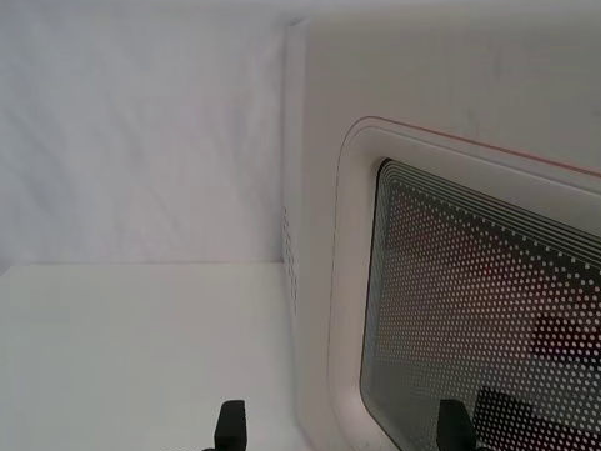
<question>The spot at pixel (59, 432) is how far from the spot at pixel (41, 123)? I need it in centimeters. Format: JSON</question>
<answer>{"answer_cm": 32.1}</answer>
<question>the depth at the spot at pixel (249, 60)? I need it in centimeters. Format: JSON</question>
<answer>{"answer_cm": 49.5}</answer>
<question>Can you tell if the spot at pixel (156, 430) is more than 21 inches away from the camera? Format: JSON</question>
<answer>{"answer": false}</answer>
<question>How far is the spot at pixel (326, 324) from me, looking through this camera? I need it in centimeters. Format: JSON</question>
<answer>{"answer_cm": 24.9}</answer>
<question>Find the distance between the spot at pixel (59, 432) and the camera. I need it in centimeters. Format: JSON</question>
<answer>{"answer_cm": 30.5}</answer>
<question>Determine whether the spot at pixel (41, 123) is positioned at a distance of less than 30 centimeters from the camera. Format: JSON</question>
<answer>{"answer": false}</answer>
